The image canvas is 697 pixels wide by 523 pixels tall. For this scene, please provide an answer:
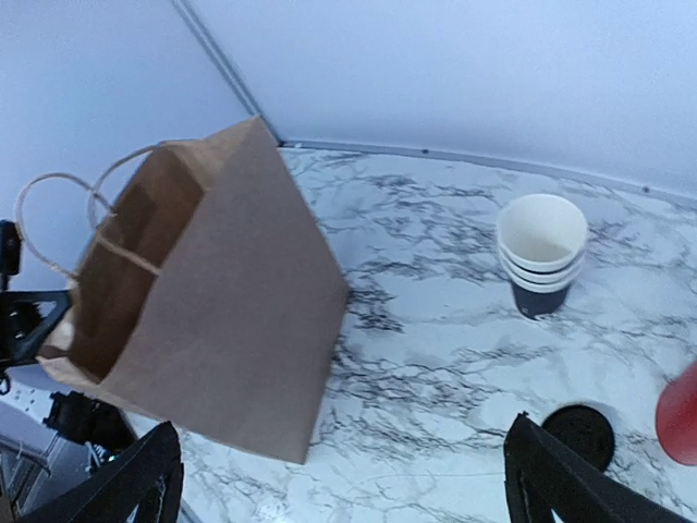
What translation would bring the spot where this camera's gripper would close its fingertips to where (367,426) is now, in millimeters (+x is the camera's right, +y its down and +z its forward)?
(32, 151, 329)

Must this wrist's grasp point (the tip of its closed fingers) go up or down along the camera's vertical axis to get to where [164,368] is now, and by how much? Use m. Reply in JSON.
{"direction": "down", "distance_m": 0.025}

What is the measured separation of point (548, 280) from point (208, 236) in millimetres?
299

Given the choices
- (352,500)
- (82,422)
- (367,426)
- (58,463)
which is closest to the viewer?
(352,500)

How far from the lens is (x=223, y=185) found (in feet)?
0.94

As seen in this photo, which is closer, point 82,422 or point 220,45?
point 82,422

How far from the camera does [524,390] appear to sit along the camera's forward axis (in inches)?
14.44

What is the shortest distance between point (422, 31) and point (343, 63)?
7.33 inches

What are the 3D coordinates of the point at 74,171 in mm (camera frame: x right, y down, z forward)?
(-535, -175, 616)

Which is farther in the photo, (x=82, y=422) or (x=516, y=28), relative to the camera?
(x=82, y=422)

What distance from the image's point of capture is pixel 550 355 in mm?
375

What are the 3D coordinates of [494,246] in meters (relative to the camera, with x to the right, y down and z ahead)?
(0.216, -0.016, 0.495)

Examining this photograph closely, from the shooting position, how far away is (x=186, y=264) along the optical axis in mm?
254

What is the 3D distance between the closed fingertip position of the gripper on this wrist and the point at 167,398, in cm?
19.4

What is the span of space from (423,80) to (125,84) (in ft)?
1.97

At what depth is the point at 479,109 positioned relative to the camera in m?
0.55

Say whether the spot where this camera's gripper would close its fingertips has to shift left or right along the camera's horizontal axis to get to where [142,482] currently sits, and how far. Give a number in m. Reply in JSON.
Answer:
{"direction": "left", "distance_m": 0.048}

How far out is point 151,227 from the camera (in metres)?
0.36

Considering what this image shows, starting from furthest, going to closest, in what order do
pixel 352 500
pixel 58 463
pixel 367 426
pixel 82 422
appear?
pixel 58 463
pixel 82 422
pixel 367 426
pixel 352 500

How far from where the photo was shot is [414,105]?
24.55 inches

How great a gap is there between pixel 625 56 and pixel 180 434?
0.83 meters

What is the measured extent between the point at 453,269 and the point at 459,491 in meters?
0.29

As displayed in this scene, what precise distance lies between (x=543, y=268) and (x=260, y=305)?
0.26 m

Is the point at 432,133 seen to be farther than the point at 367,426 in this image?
Yes

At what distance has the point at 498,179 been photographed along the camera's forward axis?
563 millimetres

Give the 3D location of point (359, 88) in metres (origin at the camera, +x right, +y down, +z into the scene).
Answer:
(0.038, -0.320, 0.663)

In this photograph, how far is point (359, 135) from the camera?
30.82 inches
